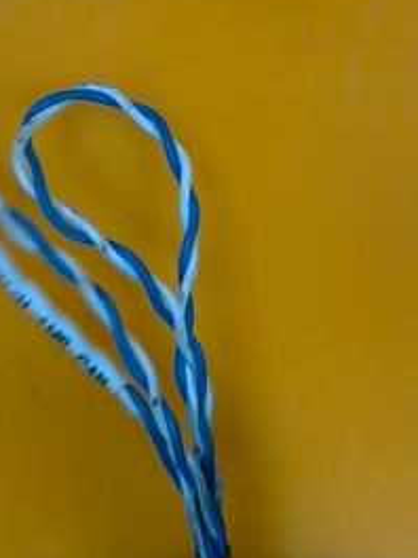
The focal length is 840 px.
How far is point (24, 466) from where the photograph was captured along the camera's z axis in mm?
112

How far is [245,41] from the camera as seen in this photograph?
94mm

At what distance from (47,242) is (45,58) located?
0.022 meters

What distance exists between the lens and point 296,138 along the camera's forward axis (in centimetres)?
9.7

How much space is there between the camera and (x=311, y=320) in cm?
10.4

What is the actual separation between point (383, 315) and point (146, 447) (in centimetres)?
3.5

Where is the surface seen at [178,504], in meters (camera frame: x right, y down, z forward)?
(-0.004, 0.029, 0.112)

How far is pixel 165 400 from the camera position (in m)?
0.107

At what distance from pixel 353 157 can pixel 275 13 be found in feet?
0.063

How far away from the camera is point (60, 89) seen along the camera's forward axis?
0.314ft

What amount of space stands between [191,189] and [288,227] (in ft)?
0.041

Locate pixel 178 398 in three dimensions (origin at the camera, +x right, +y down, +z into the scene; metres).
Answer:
(-0.004, 0.015, 0.107)

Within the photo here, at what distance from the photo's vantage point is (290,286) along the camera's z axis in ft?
0.337

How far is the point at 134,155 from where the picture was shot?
98mm

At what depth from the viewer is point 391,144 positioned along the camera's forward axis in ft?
0.319

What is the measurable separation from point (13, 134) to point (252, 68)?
0.029m

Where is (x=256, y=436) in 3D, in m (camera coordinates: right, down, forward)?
(0.006, 0.020, 0.109)
